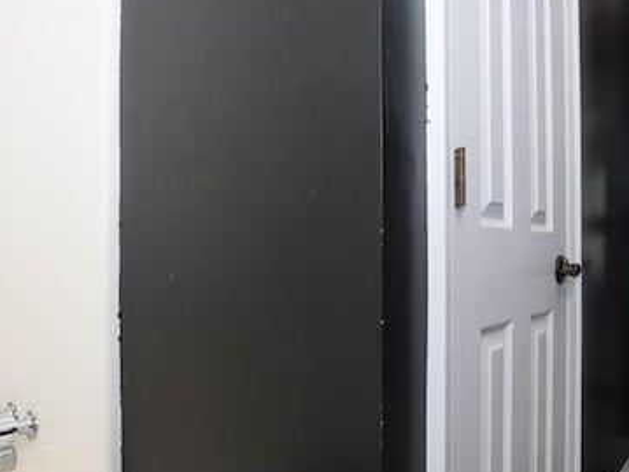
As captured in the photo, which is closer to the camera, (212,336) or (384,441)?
(384,441)

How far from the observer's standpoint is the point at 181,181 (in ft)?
3.03

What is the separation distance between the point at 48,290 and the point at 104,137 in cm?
37

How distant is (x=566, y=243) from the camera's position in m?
1.29

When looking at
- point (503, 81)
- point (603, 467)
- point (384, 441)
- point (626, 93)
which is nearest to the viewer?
point (384, 441)

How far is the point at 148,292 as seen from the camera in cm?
99

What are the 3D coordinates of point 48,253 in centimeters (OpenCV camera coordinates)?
(-57, 4, 118)

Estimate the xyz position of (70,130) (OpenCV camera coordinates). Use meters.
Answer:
(-0.50, -0.21, 1.13)

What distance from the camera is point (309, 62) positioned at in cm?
73

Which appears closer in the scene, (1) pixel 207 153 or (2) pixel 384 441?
(2) pixel 384 441

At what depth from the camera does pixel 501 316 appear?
3.19 ft

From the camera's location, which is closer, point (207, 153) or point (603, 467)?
point (207, 153)

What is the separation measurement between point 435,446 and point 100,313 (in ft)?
2.25

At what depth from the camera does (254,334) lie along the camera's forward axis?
0.79 metres

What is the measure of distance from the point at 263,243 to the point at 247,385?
0.22 metres

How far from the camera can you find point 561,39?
1.27 meters

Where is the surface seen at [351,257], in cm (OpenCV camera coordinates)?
(5, 3, 68)

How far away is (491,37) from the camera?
96cm

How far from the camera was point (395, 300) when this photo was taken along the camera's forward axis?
0.69m

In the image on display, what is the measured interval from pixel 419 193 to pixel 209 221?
345mm

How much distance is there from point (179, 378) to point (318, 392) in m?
0.33

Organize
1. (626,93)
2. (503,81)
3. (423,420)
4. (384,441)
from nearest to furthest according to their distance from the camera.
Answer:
(384,441)
(423,420)
(503,81)
(626,93)

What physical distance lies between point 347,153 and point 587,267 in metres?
1.22
